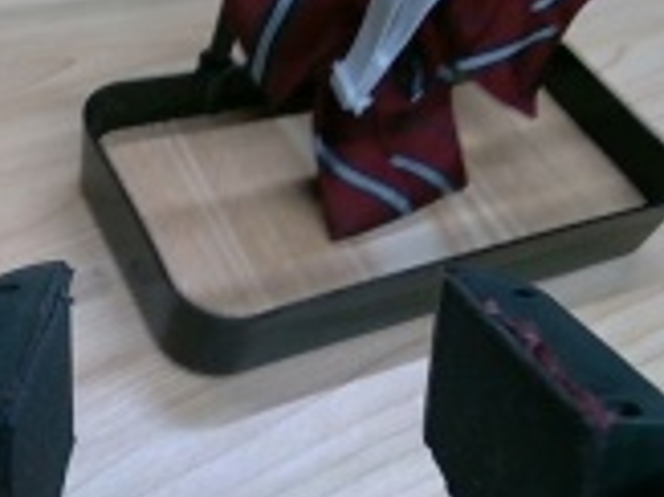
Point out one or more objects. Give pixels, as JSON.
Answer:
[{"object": "striped bow tie", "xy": [413, 22]}]

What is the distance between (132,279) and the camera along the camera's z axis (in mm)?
260

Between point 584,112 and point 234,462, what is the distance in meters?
0.21

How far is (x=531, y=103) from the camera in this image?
0.34m

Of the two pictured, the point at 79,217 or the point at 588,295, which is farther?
the point at 588,295

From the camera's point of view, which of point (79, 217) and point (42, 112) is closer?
point (79, 217)

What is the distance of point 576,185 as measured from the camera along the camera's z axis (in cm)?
34.7

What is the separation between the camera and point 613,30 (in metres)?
0.45

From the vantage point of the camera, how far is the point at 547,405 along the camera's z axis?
3.25 inches

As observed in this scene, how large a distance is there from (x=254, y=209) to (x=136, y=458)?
0.09m

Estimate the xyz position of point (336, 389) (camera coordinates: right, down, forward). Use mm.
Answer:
(0, 42, 266)

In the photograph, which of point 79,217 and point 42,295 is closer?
point 42,295

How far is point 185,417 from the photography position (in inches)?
9.58

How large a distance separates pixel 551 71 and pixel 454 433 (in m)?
0.30

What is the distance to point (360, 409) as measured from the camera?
0.26 meters

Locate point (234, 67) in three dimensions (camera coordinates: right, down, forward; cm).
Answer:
(-3.4, -6.1, 30.3)

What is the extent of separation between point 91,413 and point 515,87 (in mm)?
189

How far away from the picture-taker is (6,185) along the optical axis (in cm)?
27.6
